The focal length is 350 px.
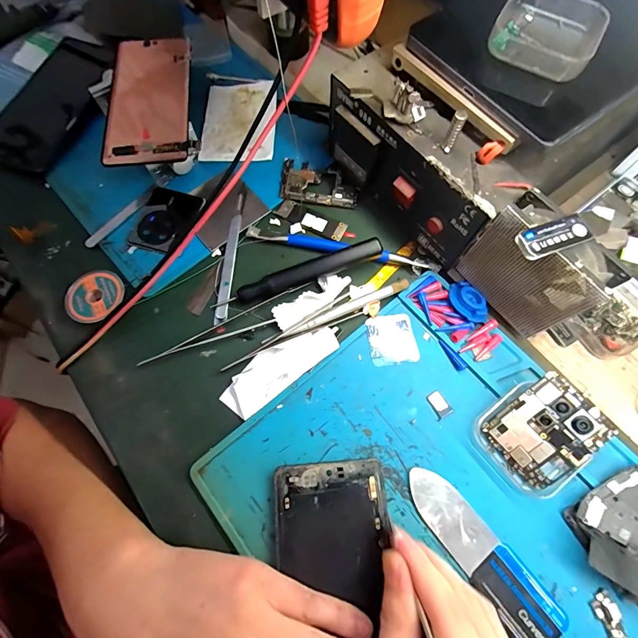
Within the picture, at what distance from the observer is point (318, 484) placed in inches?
9.19

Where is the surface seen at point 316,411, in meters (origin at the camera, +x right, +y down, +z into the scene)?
(-0.002, 0.069, 0.258)

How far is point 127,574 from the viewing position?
0.199 metres

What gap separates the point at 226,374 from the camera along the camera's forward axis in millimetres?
267

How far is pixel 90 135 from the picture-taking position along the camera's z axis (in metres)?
0.330

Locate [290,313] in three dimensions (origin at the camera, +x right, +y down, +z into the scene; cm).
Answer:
(-2.3, -0.4, 27.6)

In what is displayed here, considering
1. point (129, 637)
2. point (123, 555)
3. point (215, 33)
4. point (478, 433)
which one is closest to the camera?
point (129, 637)

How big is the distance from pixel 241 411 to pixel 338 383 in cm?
7.6

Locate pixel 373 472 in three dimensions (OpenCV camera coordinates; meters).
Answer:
(0.037, 0.106, 0.238)

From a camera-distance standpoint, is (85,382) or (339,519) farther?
(85,382)

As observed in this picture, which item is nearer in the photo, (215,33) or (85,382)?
(85,382)

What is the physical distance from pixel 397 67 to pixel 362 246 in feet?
0.423

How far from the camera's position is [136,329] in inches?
11.12

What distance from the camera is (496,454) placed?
24.5cm

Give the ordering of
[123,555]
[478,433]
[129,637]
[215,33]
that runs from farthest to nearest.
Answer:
[215,33]
[478,433]
[123,555]
[129,637]

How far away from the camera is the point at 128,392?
0.263 m

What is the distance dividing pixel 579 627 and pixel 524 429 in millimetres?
116

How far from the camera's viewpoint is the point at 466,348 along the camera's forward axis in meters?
0.270

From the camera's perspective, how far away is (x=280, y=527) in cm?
22.3

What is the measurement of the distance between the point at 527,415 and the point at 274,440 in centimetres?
17.9

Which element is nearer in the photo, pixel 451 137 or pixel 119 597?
pixel 119 597

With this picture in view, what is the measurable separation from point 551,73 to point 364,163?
5.12 inches

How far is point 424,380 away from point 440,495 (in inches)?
3.10
